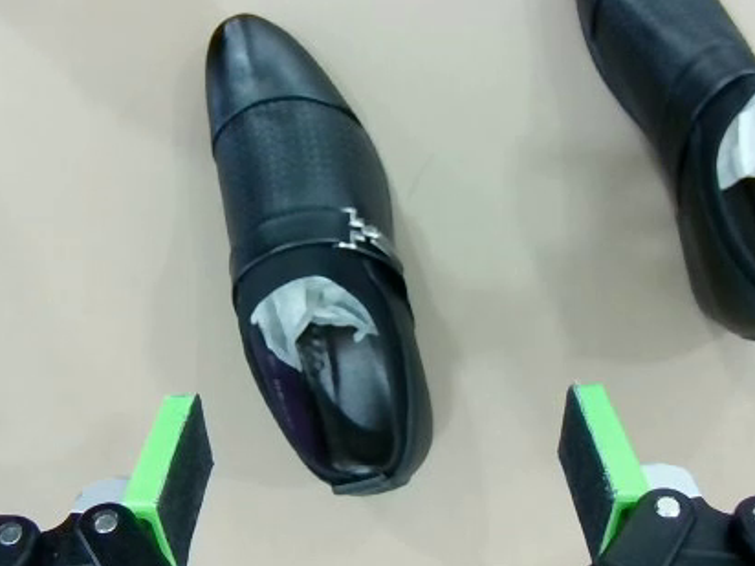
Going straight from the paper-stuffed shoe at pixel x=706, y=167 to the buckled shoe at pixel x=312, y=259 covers 18.6 cm.
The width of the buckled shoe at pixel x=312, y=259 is 7.7 cm.
